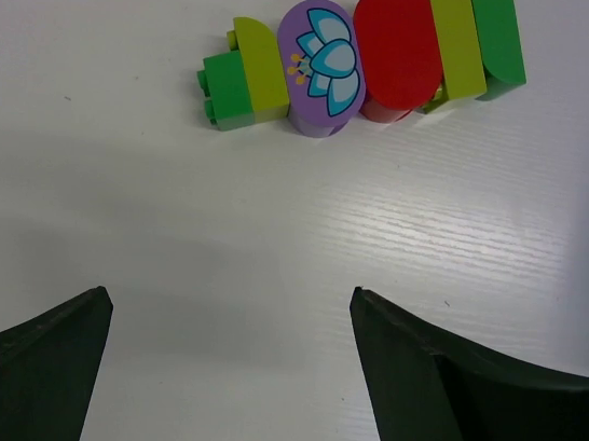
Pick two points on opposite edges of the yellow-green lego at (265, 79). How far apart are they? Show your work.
True span ≈ 5.2 cm
Edge pixels: (244, 17), (279, 118)
Span in pixels = √((279 − 244)² + (118 − 17)²) = 107 px
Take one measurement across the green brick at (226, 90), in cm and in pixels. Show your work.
True span ≈ 2.1 cm
Edge pixels: (206, 95), (247, 86)
Span in pixels = √((247 − 206)² + (95 − 86)²) = 42 px
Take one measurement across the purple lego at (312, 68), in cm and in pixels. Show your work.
True span ≈ 3.7 cm
Edge pixels: (286, 72), (360, 61)
Span in pixels = √((360 − 286)² + (72 − 61)²) = 75 px
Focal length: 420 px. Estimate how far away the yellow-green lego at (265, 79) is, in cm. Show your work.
Distance from the camera = focal length × true span / span in pixels = 420 × 5.2 / 107 = 20.4 cm
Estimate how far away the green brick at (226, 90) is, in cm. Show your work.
Distance from the camera = focal length × true span / span in pixels = 420 × 2.1 / 42 = 21.0 cm
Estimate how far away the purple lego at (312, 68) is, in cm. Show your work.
Distance from the camera = focal length × true span / span in pixels = 420 × 3.7 / 75 = 20.7 cm
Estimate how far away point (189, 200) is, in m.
0.247
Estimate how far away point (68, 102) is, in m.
0.246
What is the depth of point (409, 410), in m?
0.097
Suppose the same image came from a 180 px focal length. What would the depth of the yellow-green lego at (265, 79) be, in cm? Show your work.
Distance from the camera = focal length × true span / span in pixels = 180 × 5.2 / 107 = 8.7 cm
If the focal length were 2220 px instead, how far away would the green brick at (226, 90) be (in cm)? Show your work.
Distance from the camera = focal length × true span / span in pixels = 2220 × 2.1 / 42 = 111.0 cm
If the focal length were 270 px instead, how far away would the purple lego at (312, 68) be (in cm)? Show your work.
Distance from the camera = focal length × true span / span in pixels = 270 × 3.7 / 75 = 13.3 cm
